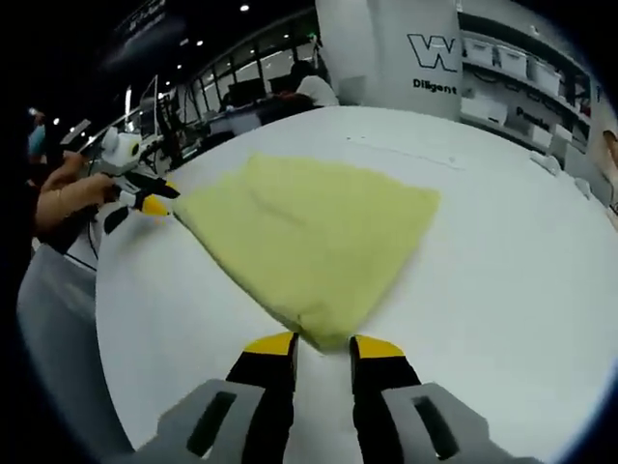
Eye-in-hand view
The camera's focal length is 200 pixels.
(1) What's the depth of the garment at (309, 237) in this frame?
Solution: I'd say 18.1 centimetres.
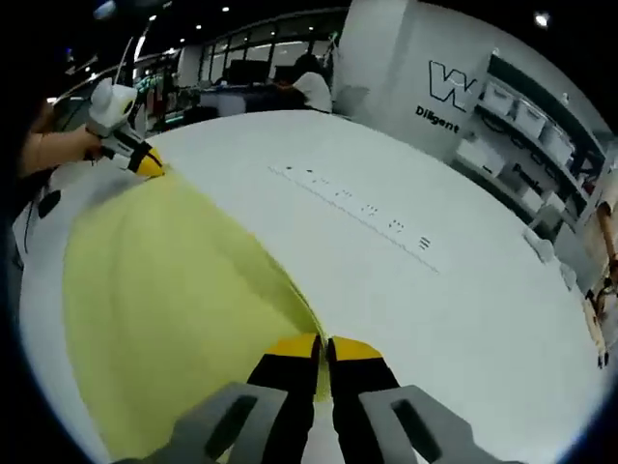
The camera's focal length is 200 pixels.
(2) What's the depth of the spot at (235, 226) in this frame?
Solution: I'd say 19.1 centimetres.
